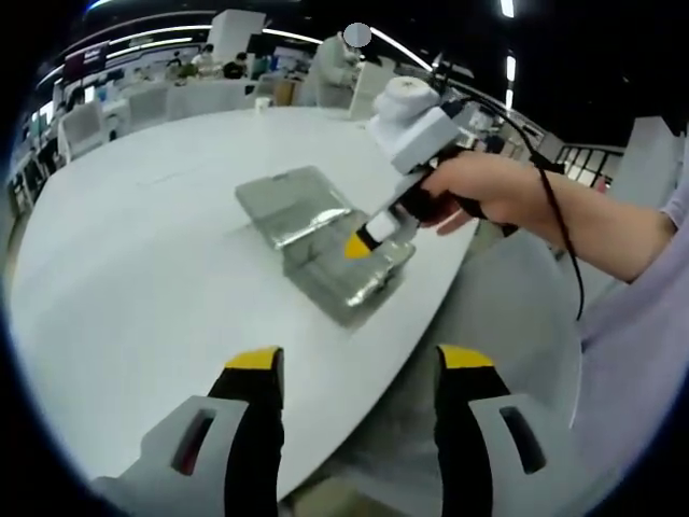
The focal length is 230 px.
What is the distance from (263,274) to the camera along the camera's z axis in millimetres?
287

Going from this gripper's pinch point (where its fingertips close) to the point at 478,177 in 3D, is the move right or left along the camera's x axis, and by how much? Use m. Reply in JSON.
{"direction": "right", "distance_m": 0.099}

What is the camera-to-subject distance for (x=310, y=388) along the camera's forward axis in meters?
0.20

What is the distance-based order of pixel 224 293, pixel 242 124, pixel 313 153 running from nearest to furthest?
pixel 224 293
pixel 313 153
pixel 242 124

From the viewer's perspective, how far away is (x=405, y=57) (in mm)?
4025

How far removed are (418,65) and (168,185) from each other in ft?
19.90

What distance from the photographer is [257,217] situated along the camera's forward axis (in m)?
0.29

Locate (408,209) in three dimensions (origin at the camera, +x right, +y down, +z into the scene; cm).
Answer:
(4.7, -3.5, 19.1)

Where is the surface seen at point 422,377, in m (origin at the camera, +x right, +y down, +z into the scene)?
(0.087, 0.162, 0.250)

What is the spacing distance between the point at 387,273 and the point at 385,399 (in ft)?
0.52

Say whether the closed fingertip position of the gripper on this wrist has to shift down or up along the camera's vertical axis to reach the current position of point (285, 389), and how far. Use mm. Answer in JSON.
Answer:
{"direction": "down", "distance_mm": 89}

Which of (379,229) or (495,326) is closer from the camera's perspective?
(379,229)

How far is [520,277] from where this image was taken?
27.8 centimetres

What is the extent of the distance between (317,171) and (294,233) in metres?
0.15

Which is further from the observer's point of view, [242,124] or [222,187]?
[242,124]

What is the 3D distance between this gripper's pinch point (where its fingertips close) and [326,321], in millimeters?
148

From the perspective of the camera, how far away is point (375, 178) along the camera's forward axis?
0.61 meters

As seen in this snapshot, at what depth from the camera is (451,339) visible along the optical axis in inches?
11.65

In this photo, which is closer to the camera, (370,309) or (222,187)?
(370,309)

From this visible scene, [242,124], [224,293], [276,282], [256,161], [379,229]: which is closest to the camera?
[379,229]

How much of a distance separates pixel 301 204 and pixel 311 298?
14.7cm

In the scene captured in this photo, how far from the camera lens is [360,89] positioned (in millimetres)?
1019

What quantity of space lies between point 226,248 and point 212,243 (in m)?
0.03

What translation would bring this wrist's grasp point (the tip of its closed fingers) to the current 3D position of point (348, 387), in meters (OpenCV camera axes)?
(-0.003, 0.094, 0.087)

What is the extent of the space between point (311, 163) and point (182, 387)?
56.7 centimetres

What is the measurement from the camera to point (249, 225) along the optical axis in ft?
1.13

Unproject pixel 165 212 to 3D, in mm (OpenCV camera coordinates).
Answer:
(-339, -67, 304)
